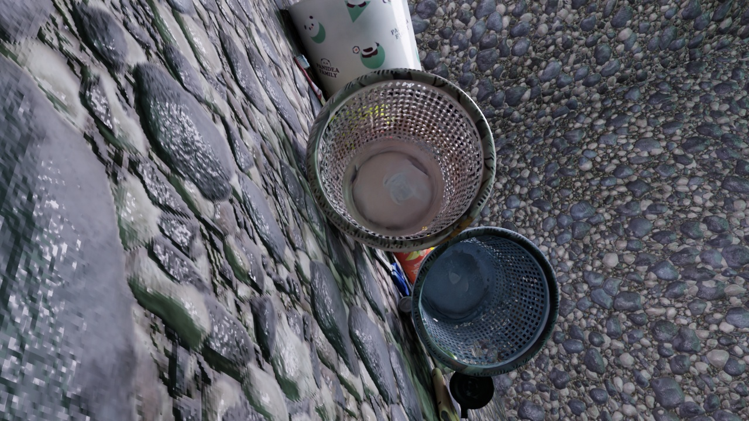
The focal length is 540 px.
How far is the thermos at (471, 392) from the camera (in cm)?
94.4
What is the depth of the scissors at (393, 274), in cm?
93.1
